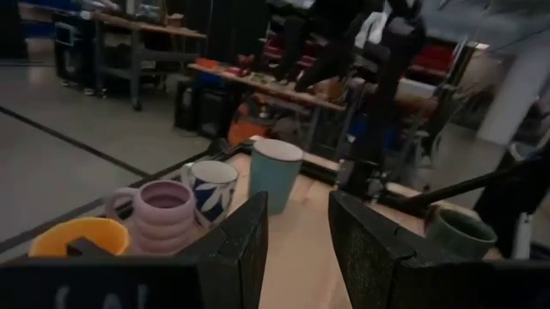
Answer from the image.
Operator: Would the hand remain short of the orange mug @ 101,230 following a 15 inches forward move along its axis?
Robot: No
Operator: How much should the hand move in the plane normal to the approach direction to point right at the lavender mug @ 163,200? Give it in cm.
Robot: Left by 18.8 centimetres, down by 15.6 centimetres
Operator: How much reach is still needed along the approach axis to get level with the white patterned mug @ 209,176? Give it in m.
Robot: 0.338 metres
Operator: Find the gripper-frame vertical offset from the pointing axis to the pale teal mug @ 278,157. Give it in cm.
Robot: Down by 10.6 centimetres
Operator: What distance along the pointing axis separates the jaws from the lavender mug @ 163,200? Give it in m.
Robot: 0.287 metres
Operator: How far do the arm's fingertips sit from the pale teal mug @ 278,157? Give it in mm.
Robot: 362 millimetres
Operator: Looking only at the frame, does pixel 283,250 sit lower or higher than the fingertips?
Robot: Lower
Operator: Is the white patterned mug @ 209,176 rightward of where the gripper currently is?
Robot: No
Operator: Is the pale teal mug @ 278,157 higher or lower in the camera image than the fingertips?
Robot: Higher
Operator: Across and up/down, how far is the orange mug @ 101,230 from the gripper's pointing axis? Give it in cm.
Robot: Left by 22.1 centimetres, down by 14.0 centimetres
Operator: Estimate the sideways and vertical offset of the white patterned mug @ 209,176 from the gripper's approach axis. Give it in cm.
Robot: Left by 12.7 centimetres, down by 13.7 centimetres
